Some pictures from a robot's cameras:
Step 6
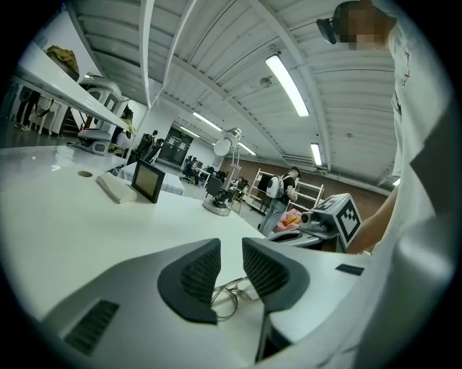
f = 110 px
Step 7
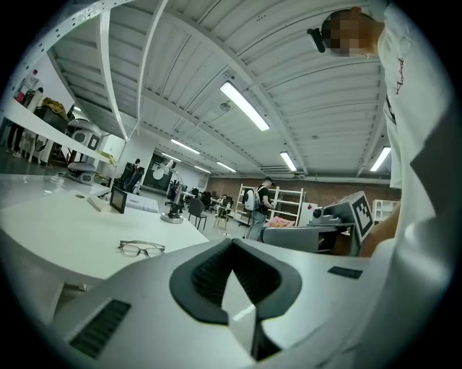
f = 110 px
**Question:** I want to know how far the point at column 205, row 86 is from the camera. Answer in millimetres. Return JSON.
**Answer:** {"value_mm": 1657}

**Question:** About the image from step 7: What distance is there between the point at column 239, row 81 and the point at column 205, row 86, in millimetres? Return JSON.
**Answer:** {"value_mm": 693}

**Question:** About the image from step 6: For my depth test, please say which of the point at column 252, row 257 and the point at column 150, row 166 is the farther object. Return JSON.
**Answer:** {"value": "point at column 150, row 166"}

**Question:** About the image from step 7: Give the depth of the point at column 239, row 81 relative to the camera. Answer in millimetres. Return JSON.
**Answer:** {"value_mm": 1435}

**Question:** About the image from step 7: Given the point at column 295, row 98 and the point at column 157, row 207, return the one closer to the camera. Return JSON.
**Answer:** {"value": "point at column 157, row 207"}

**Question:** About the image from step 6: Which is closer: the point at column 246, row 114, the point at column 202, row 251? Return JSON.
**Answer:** {"value": "point at column 202, row 251"}

